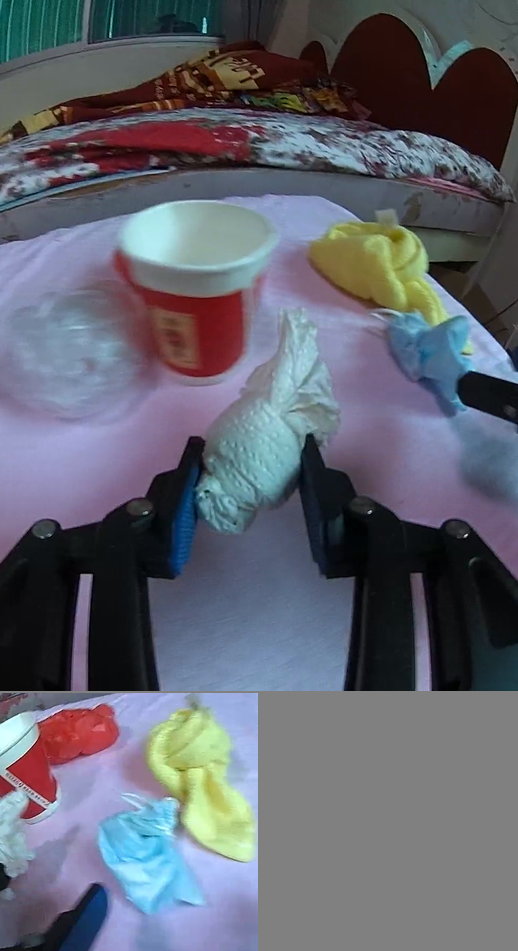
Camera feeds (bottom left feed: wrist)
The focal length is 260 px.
1. What is the depth value of the blue crumpled bag @ (148, 856)? Tell me briefly.
The camera is 13.7 centimeters from the blue crumpled bag @ (148, 856).
2. Is the red plastic bag @ (79, 734) at less than 20 centimeters from the camera?
No.
3. Does the point at (160, 847) or the yellow cloth @ (203, 775) sit farther from the camera? Tell me briefly.
The more distant is the yellow cloth @ (203, 775).
4. Which sits closer to the camera, the towel @ (0, 839) or the point at (137, 790), in this frame? Tell me briefly.
The towel @ (0, 839) is closer to the camera.
5. Okay, the point at (41, 769) versus the point at (172, 810): which one's closer to the camera? Tell me briefly.
I'd say the point at (172, 810).
6. Okay, the point at (187, 917) versus the point at (148, 745): which one's closer to the camera? Tell me briefly.
The point at (187, 917) is in front.
7. Guess how far the point at (104, 751) is from the lens. Tell me briefly.
27.8 centimeters, roughly.
